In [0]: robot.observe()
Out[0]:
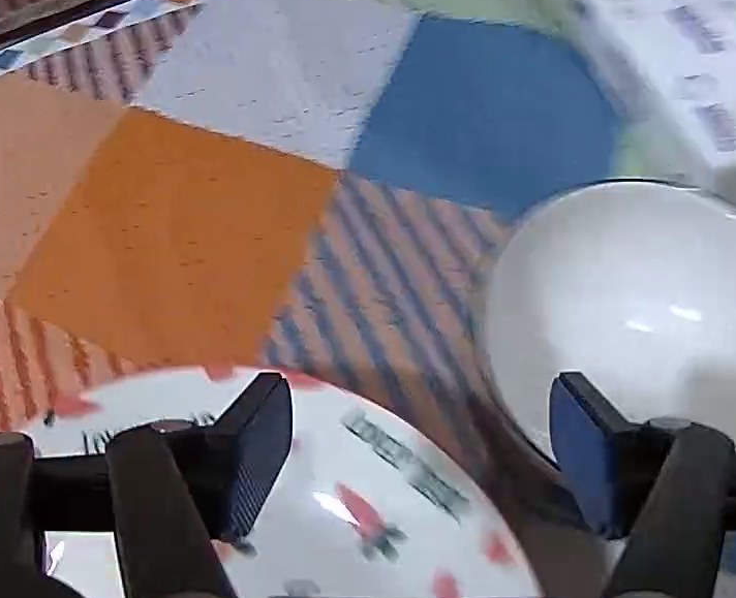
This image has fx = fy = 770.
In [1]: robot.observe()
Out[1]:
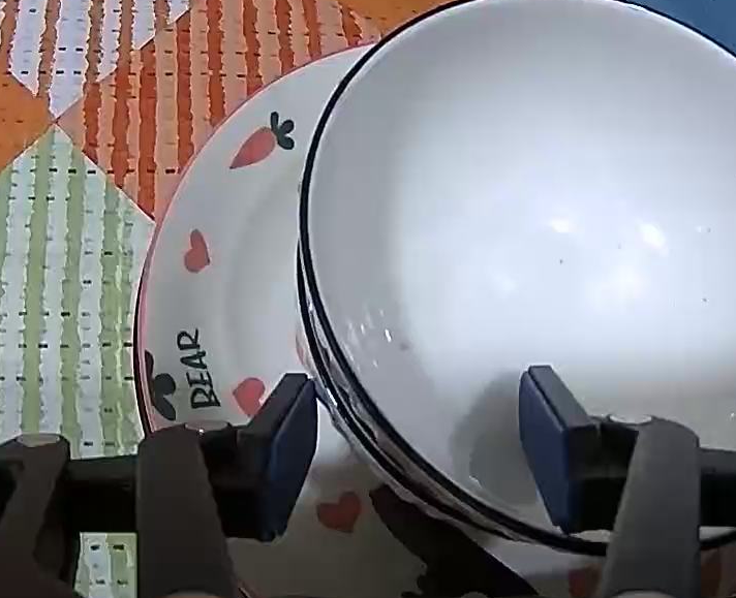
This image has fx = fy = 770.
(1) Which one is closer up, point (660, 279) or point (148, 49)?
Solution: Point (660, 279)
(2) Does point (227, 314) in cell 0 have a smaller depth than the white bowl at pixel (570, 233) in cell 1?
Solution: No
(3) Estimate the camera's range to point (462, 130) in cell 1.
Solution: 0.160 m
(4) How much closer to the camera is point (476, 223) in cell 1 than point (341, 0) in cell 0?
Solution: 0.255 m
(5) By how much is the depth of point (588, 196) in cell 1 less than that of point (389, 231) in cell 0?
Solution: 0.164 m
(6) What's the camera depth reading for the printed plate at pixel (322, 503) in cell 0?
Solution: 0.249 m
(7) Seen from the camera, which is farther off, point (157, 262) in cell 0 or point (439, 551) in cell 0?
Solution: Point (157, 262) in cell 0
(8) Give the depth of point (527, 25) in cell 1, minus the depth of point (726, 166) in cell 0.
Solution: -0.131 m
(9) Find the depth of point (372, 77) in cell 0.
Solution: 0.386 m
